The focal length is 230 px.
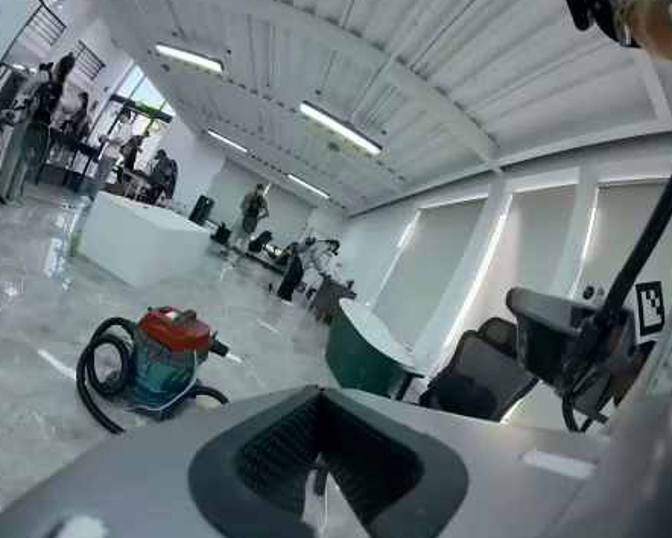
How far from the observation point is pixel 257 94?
10.605 feet

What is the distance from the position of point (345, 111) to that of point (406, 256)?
2364 millimetres

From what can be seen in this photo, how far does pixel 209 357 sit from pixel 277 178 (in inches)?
174.67

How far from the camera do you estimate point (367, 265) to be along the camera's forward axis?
4585 mm

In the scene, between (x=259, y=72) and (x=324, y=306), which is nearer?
(x=259, y=72)

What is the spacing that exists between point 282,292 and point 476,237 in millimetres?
3008

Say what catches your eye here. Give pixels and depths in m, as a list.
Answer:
- vacuum cleaner (166, 356): 0.678 m

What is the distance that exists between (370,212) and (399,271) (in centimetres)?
243.1

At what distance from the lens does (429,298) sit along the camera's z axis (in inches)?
108.92

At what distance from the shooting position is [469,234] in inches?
103.22

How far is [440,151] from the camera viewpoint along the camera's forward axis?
278.5 centimetres

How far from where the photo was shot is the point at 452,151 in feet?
8.690

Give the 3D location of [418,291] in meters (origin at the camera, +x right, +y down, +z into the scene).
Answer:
(1.120, 0.292, 3.013)

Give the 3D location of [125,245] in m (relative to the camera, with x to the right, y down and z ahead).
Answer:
(-1.723, -0.212, 1.439)

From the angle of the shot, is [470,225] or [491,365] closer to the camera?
[491,365]

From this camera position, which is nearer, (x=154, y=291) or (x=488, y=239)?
(x=154, y=291)

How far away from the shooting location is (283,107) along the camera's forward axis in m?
3.391

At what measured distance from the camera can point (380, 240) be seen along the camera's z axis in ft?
14.951
